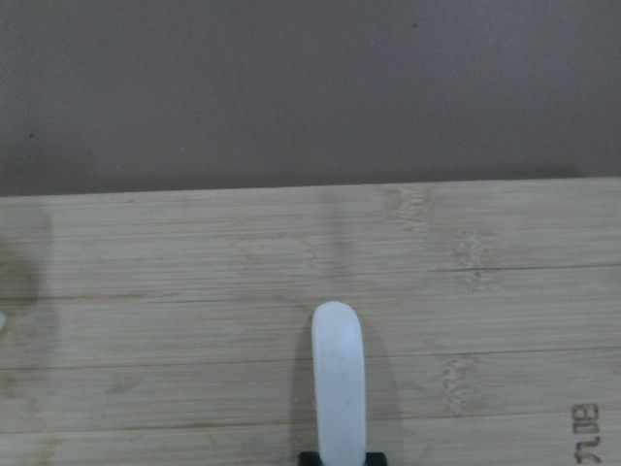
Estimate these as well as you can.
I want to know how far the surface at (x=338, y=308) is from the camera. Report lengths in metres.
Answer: Somewhere near 0.155 metres.
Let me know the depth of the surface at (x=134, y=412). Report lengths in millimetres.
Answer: 162 millimetres from the camera.
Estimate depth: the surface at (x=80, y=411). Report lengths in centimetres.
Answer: 16.2 centimetres, roughly.
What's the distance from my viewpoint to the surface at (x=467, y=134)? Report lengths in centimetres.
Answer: Roughly 18.7 centimetres from the viewpoint.
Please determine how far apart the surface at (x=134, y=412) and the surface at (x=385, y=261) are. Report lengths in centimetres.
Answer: 10.6 centimetres
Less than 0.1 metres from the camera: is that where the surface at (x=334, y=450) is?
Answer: No.
